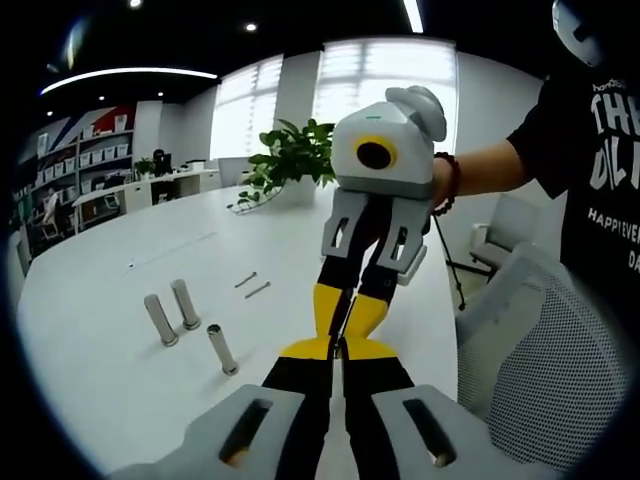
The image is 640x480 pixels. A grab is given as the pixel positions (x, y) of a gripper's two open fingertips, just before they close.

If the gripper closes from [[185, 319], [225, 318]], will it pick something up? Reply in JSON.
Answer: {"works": false, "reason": "misses"}

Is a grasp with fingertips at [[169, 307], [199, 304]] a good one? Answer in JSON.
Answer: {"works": true}

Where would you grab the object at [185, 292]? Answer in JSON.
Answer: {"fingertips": [[167, 305], [201, 302]]}

